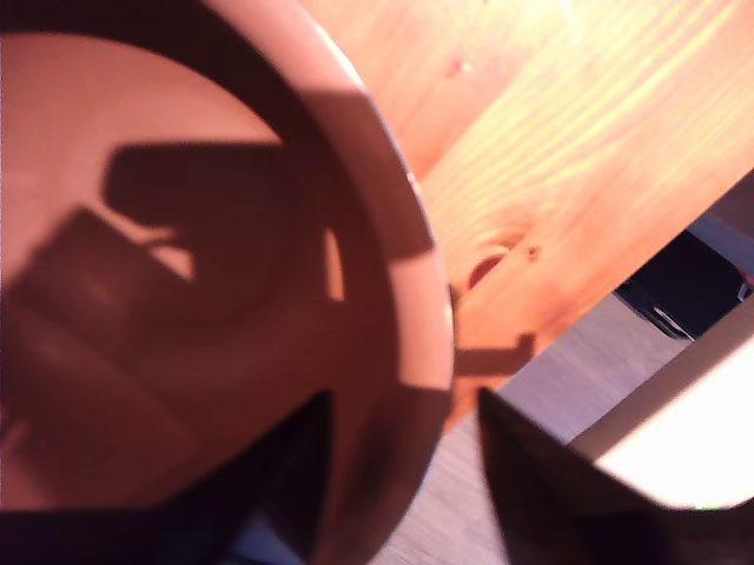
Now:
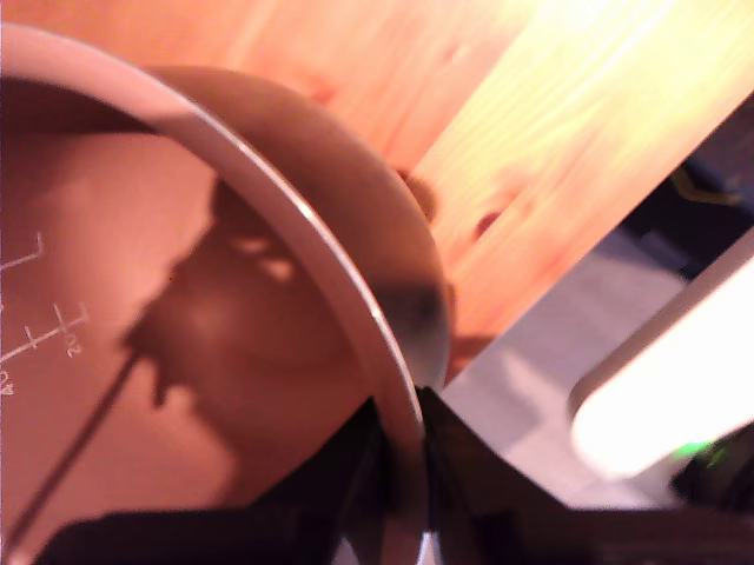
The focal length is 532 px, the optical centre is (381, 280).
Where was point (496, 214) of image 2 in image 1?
[496, 260]
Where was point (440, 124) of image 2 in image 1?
[436, 152]
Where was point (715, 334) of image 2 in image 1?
[726, 394]
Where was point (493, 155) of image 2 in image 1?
[497, 192]
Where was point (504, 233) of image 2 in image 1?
[504, 282]
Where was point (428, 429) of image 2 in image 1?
on the gripper
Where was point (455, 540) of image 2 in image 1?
on the gripper
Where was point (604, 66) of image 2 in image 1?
[635, 94]
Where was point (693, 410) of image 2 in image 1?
[695, 473]
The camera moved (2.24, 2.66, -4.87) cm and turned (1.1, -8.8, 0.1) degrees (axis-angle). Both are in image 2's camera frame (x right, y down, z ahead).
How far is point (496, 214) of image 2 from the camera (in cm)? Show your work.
Same point in image 1: (496, 260)
Lens distortion: small
Without the rotation = (496, 260) rotated by (-1.1, 8.8, -0.1) degrees = (585, 269)
Shift in x = 585 − 496 = 89 px
Pixels from centre = 585 − 381 = 204 px
Depth = (focal length × move right − pixels from centre × move ahead) / shift = (532 × 2.24 − 204 × (-4.87)) / 89 = (1191.68 − (-993.48)) / 89 = 2185.16 / 89 = 24.6 cm
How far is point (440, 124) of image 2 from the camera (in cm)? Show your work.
Same point in image 1: (436, 152)
Lens distortion: small
Without the rotation = (436, 152) rotated by (-1.1, 8.8, -0.1) degrees = (520, 159)
Shift in x = 520 − 440 = 80 px
Pixels from centre = 520 − 381 = 139 px
Depth = (focal length × move right − pixels from centre × move ahead) / shift = (532 × 2.24 − 139 × (-4.87)) / 80 = (1191.68 − (-676.93)) / 80 = 1868.61 / 80 = 23.4 cm
